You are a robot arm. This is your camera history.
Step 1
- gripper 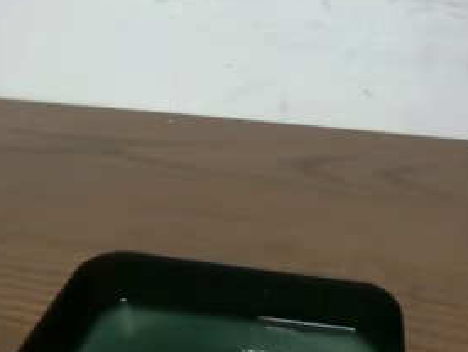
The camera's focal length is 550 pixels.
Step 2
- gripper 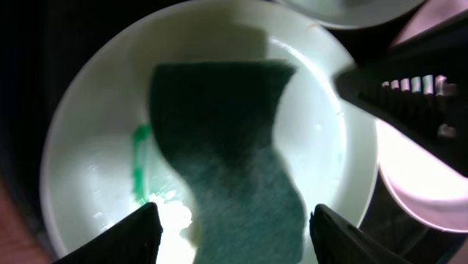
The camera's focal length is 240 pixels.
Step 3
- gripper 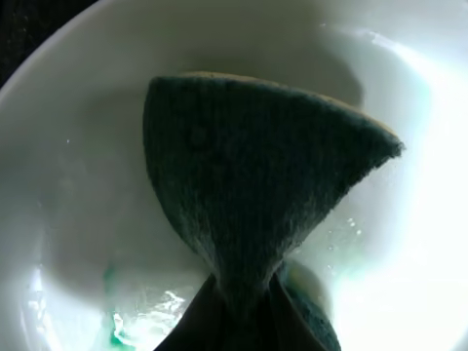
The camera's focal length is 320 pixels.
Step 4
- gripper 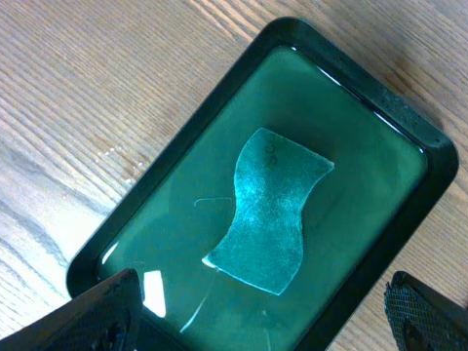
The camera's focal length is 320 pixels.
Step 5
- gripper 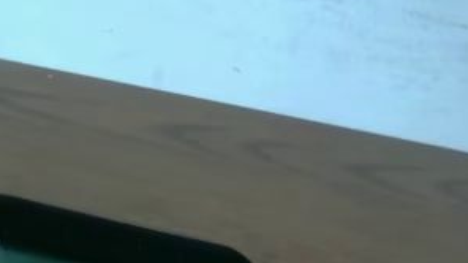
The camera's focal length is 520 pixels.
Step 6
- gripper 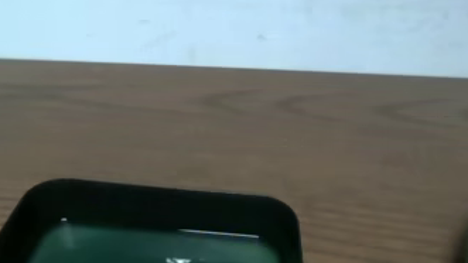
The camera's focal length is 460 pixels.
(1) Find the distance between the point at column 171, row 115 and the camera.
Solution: Roughly 49.4 cm
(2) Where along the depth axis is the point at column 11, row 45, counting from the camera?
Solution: Roughly 59.0 cm
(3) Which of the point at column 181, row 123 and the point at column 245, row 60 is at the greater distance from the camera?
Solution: The point at column 245, row 60
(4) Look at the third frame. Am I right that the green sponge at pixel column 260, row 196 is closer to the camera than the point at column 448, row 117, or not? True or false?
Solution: True
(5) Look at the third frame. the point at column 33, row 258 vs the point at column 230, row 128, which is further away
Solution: The point at column 33, row 258
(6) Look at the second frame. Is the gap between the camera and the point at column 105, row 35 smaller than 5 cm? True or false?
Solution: False
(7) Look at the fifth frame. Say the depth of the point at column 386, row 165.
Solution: Roughly 56.9 cm
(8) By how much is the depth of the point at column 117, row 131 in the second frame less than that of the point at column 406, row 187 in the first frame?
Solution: 36.8 cm
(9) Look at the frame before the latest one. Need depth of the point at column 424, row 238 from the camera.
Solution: Roughly 46.1 cm
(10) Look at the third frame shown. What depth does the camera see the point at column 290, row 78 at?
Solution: Roughly 9.7 cm
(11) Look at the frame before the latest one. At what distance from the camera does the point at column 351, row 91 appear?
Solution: Roughly 61.1 cm
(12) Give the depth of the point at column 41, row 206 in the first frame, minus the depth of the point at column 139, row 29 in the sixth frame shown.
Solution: -11.7 cm
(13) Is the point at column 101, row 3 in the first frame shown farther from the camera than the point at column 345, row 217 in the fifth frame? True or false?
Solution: True
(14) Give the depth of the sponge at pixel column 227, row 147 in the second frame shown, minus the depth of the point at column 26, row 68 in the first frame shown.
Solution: -52.5 cm
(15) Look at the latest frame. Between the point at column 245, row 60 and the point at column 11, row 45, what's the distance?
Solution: Roughly 31.4 cm
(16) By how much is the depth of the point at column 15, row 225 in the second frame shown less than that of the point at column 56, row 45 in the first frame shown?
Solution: 49.3 cm
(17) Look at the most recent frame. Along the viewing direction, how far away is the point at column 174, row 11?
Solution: Roughly 56.6 cm
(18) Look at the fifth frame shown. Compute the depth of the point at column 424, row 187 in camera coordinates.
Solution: Roughly 54.5 cm
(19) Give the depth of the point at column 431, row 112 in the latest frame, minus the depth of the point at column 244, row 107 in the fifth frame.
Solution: -8.6 cm
